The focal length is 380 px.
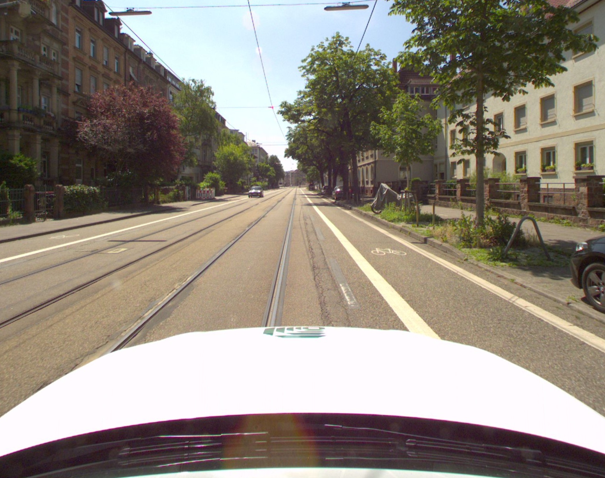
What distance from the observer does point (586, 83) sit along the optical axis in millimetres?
18912

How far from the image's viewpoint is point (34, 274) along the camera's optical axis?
21.8 ft

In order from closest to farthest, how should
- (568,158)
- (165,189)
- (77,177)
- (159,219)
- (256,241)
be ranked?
1. (256,241)
2. (159,219)
3. (568,158)
4. (77,177)
5. (165,189)

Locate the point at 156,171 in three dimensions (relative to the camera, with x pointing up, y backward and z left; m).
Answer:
(5.10, -27.90, 11.18)

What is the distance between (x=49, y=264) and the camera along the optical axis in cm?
756

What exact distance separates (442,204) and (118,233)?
18.0m

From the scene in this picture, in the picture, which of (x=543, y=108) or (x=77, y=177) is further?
(x=77, y=177)

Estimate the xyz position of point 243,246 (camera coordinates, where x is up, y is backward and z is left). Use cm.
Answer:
(-17, -973, 153)

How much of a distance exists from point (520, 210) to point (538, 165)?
35.2 feet

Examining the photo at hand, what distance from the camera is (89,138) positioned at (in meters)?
23.4

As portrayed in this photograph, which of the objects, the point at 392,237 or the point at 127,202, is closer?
the point at 392,237

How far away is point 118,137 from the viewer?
2283 centimetres

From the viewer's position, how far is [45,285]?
5955 millimetres

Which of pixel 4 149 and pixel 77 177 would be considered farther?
pixel 77 177

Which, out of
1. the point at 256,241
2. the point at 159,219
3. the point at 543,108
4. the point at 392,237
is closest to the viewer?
the point at 256,241

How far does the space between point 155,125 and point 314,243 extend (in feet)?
64.3

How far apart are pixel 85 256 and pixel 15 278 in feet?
6.70

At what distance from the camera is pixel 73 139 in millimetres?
23523

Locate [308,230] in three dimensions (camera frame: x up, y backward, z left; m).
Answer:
(0.35, -13.20, -0.18)

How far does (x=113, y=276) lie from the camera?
256 inches

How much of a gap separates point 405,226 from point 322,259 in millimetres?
6156

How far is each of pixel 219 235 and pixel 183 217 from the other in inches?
307

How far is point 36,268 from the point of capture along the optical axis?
7.19 m
